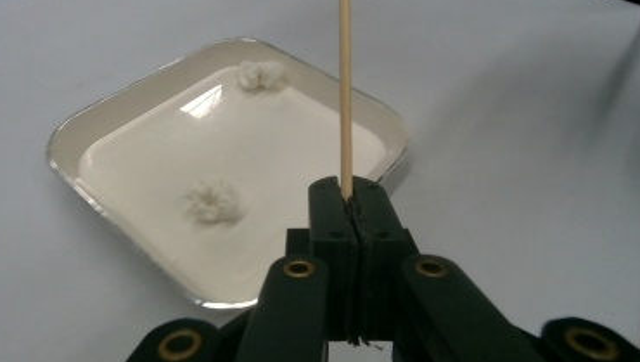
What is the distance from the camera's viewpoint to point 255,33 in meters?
0.297

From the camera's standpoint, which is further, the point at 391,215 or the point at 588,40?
the point at 588,40

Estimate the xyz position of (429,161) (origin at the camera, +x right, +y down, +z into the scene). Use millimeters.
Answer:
(64, -11, 224)

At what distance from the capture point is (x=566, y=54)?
1.022 feet

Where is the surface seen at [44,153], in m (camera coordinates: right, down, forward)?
(-0.154, -0.015, 0.202)

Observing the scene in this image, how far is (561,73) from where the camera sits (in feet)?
0.965

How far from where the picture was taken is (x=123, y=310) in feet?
0.500

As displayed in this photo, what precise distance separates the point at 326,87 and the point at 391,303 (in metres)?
0.181

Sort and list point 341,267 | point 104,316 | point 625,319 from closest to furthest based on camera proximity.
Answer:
point 341,267 → point 104,316 → point 625,319

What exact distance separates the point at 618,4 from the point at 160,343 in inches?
19.12

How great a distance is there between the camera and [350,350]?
0.152 metres

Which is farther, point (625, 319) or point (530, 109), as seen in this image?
point (530, 109)

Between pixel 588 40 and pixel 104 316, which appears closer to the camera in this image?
pixel 104 316

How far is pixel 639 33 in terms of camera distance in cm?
34.1

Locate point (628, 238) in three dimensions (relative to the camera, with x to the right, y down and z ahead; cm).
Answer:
(16.0, 3.0, 20.0)

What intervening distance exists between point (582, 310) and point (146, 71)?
285mm

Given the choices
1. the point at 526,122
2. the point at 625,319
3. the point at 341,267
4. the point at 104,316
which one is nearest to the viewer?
the point at 341,267

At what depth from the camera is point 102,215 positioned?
159 mm

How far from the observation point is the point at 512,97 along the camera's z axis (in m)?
0.270

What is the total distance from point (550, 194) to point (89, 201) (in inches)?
9.38

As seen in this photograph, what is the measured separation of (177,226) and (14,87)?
161mm

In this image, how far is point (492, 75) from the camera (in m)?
0.286

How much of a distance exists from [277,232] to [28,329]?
0.109 m
